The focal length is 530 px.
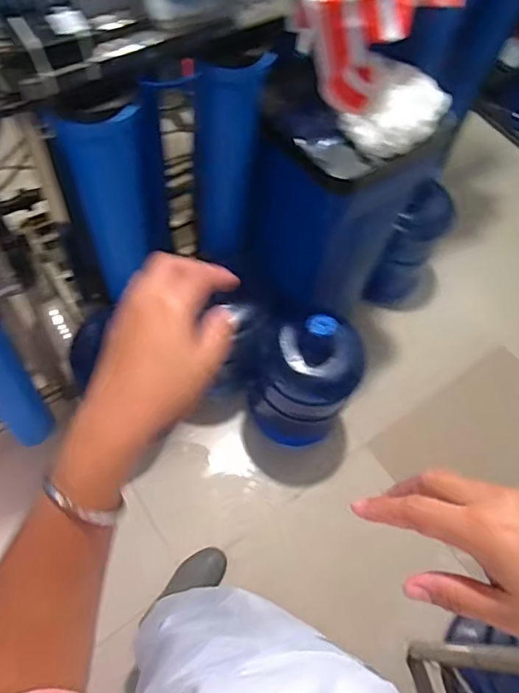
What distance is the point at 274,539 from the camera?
4.602 ft

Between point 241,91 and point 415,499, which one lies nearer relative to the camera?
point 415,499

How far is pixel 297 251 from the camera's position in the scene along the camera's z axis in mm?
1147

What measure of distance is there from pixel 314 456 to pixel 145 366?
49.49 inches

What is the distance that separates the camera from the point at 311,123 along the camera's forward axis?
0.927m

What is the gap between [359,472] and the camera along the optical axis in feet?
4.626

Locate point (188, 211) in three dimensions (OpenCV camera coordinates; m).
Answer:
(-0.230, -0.437, 1.672)

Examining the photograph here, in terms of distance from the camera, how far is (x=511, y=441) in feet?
5.461

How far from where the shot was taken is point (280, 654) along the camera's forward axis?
35.2cm

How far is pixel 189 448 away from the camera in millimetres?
1488

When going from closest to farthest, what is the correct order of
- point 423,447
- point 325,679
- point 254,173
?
point 325,679 < point 254,173 < point 423,447

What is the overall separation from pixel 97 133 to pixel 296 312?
658mm

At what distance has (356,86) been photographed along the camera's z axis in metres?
0.901

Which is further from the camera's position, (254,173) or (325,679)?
(254,173)

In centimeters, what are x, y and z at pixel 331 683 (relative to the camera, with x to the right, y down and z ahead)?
(3.8, 17.9, 29.5)

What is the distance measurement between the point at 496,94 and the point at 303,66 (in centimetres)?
154.5

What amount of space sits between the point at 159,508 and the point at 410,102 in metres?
1.141

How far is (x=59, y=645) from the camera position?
32.3cm

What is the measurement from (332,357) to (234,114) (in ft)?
1.897

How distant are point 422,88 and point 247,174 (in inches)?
14.42

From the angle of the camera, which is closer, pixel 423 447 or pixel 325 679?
pixel 325 679

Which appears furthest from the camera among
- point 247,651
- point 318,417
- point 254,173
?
point 318,417

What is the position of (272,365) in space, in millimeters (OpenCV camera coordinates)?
(30, 44, 1281)
